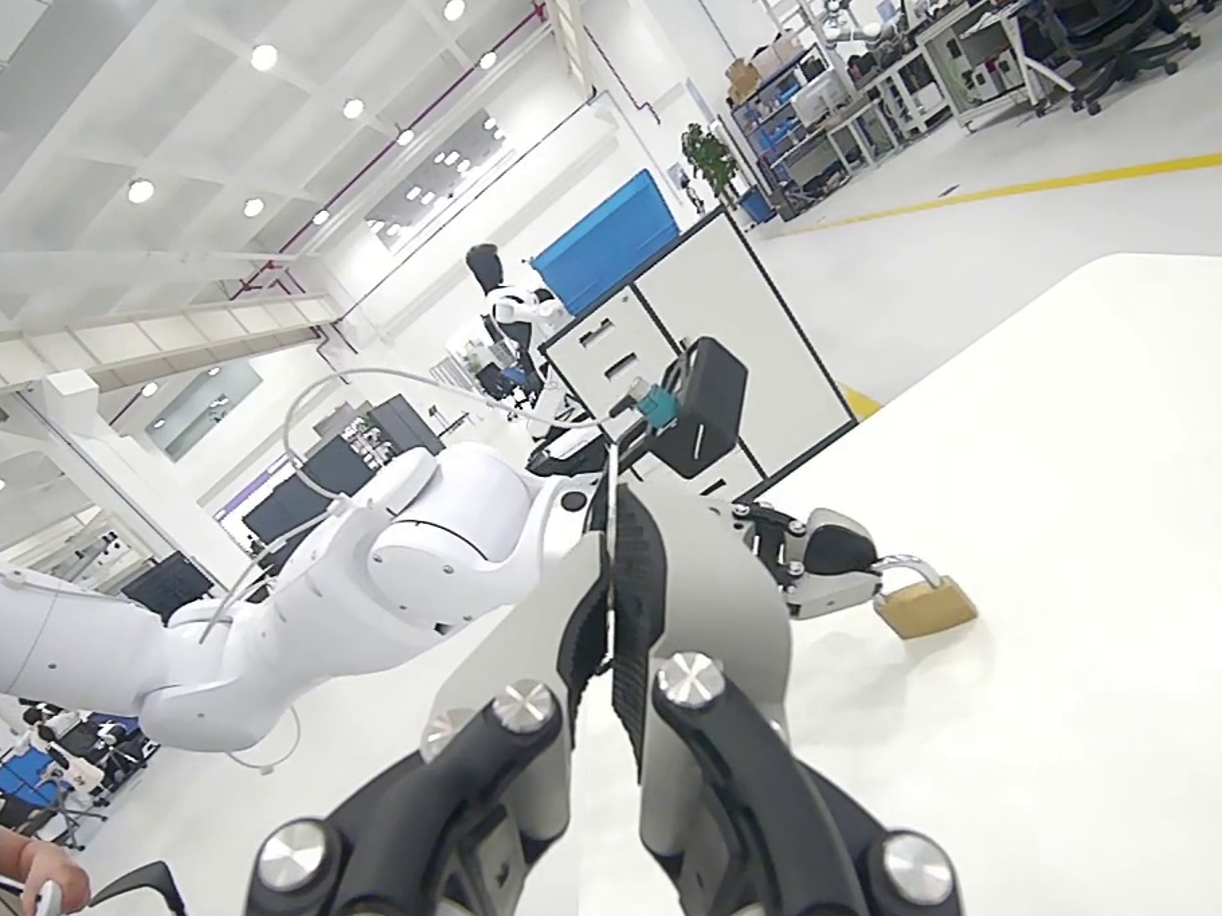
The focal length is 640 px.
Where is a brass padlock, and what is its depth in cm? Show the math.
Position in the image: (928, 607)
Opposite edges: (889, 627), (941, 575)
Apparent span = √((941 - 889)² + (627 - 575)²) = 74 px
Real span ≈ 4.0 cm
Distance = focal length · real span / apparent span = 640 · 4.0 / 74 = 34.6 cm
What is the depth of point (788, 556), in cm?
33.2
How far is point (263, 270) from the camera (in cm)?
595.4
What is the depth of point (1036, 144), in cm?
317.9
